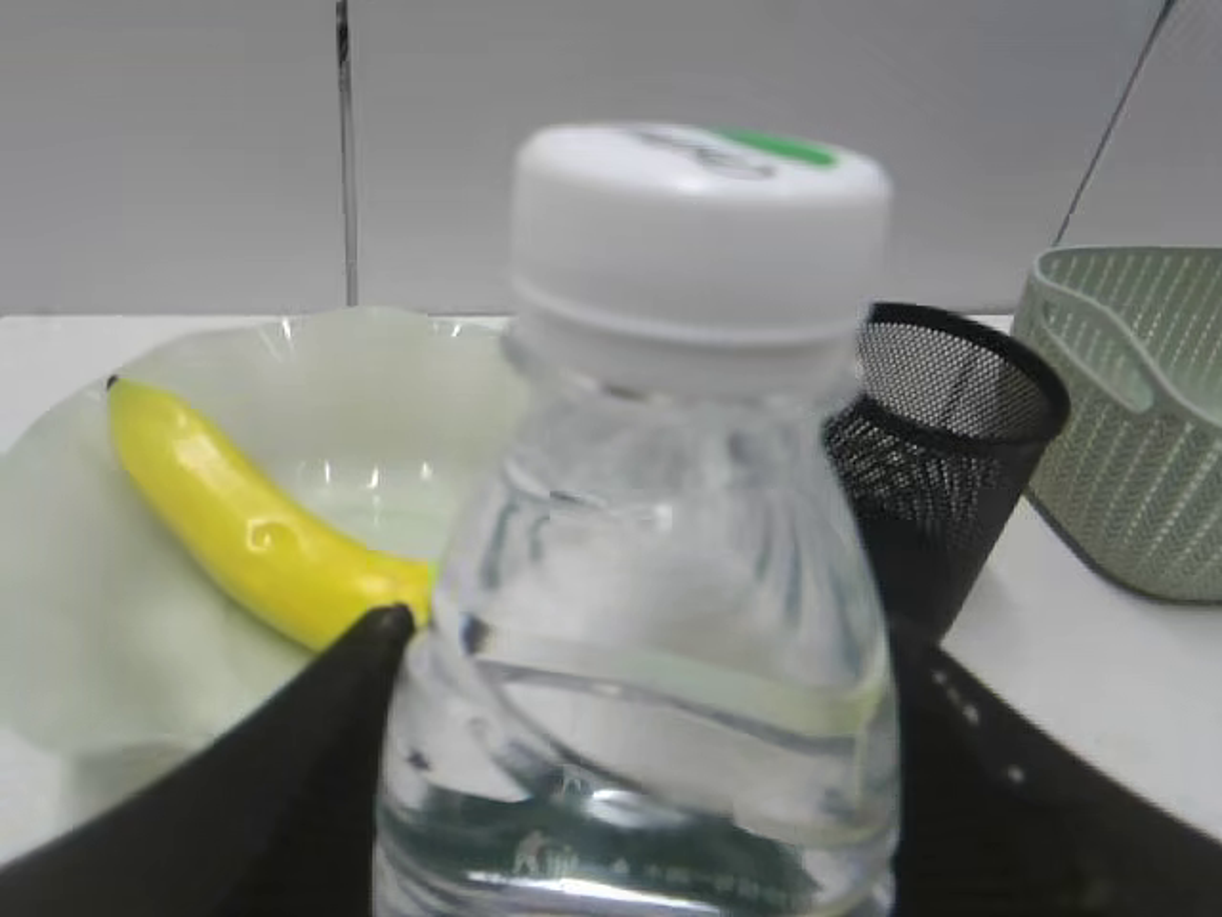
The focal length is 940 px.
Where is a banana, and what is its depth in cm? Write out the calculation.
Location: (294, 572)
Edge pixels: (214, 578), (276, 486)
Size in pixels = √((276 − 214)² + (578 − 486)²) = 111 px
Actual size ≈ 3.3 cm
Distance = focal length × actual size / size in pixels = 940 × 3.3 / 111 = 27.9 cm
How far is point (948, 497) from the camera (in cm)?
29.4
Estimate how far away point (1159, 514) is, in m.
0.357
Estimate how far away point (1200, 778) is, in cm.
31.6
